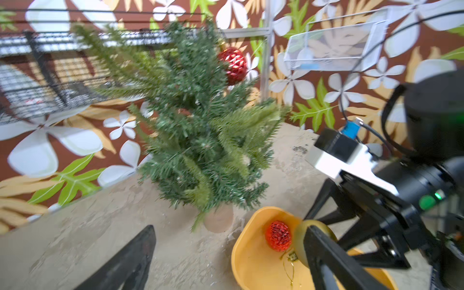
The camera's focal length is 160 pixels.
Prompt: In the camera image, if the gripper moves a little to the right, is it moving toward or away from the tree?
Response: Away from

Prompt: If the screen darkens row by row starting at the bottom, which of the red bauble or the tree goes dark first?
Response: The tree

